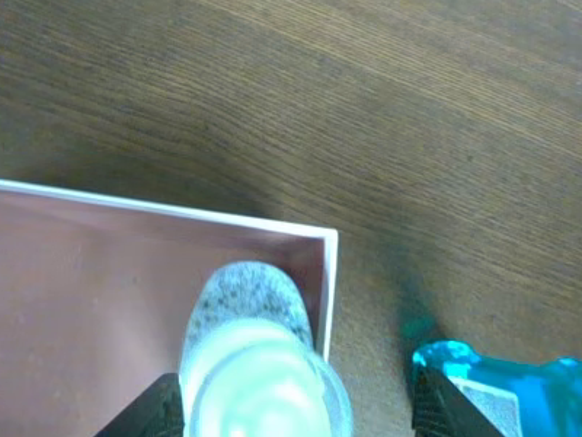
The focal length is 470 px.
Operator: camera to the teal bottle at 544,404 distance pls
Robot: Around 16.9 centimeters.
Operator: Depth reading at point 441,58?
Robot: Around 31.9 centimeters.
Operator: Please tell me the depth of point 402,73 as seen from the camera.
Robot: Around 31.1 centimeters.
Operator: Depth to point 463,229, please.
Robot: Around 30.0 centimeters.
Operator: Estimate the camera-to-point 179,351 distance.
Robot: Around 25.3 centimeters.
